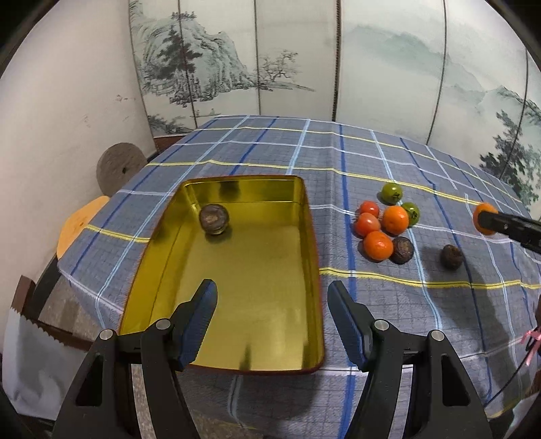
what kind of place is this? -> It looks like a room or sunroom with big windows and woven seats, with trees outside.
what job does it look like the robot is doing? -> It looks like it's picking up round fruit-like items, perhaps to sort them into the tray.
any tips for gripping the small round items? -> Close the fingers gently around the middle so the item doesn't roll away or get squashed.
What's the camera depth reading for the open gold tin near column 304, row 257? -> Approximately 24.0 centimeters.
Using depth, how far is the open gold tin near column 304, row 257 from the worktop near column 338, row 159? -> The distance is about 26.5 centimeters.
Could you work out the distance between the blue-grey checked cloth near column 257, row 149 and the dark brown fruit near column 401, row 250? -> roughly 35.9 centimeters
